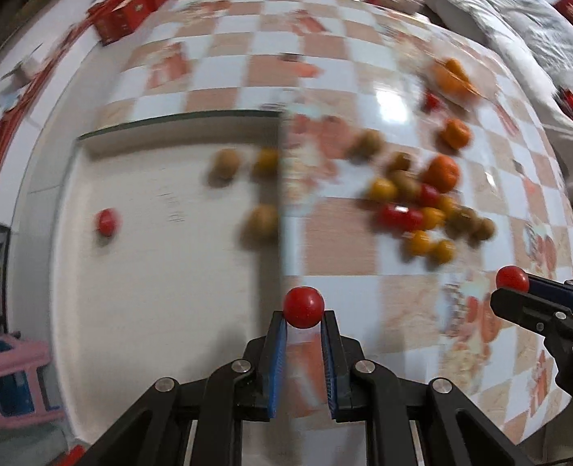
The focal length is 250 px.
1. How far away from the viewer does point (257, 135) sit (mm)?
211 millimetres
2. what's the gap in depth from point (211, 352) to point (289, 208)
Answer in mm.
37 millimetres
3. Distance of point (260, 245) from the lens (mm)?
189 millimetres
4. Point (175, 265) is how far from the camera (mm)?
180 millimetres
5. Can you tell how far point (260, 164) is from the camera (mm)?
192 millimetres
